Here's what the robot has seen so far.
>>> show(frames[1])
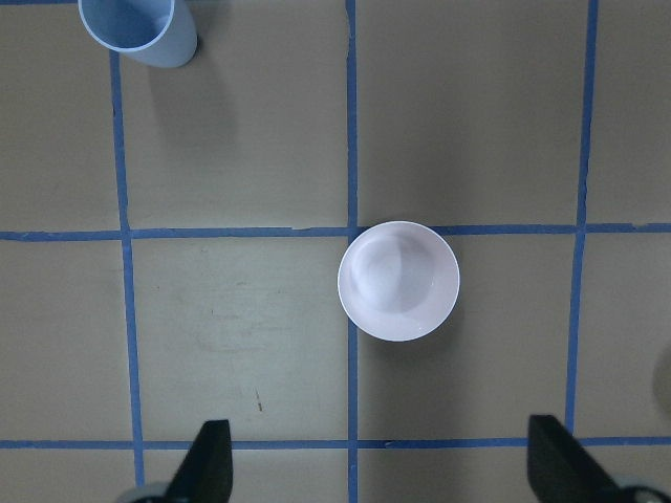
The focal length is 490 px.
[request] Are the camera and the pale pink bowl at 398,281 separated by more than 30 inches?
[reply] no
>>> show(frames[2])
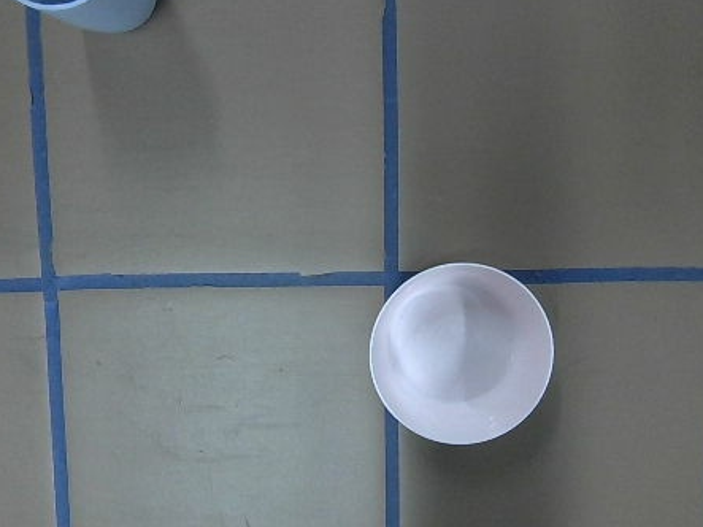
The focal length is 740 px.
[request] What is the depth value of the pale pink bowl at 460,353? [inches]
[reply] 20.2 inches
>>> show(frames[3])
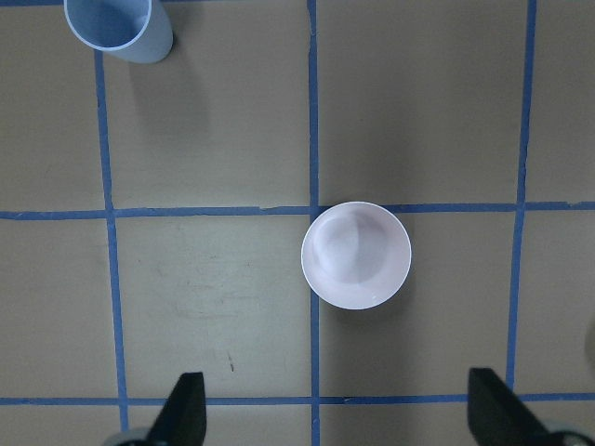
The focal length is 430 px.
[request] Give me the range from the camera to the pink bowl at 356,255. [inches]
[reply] 20.0 inches
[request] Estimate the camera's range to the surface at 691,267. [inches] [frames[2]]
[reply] 19.9 inches
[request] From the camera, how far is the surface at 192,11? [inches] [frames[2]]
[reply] 20.0 inches
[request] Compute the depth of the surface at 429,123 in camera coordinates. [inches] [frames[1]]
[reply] 19.6 inches
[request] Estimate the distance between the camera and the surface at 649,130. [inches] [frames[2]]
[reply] 19.8 inches
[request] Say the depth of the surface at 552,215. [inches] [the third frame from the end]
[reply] 20.0 inches
